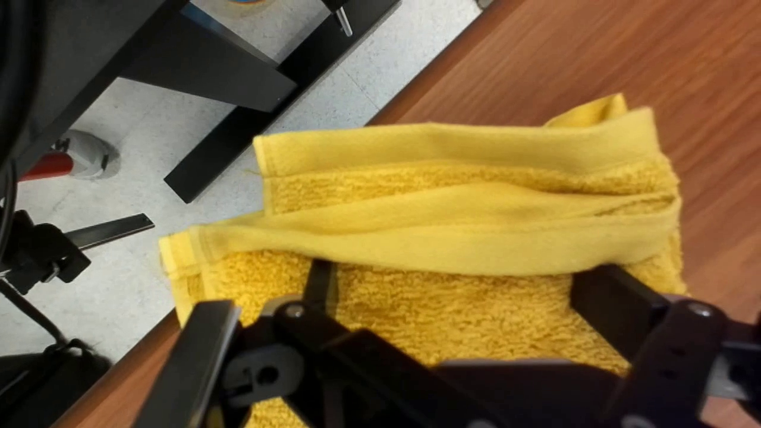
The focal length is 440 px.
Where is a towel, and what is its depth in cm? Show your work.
Location: (458, 213)
Edges: (172, 286), (678, 227)
Apparent size = sqrt((678 - 172)**2 + (286 - 227)**2) = 509 px
Real size ~ 17.2 cm
Depth = focal length * real size / apparent size = 440 * 17.2 / 509 = 14.9 cm
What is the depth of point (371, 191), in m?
0.150
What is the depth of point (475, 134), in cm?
13.9
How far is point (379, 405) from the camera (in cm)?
8.0
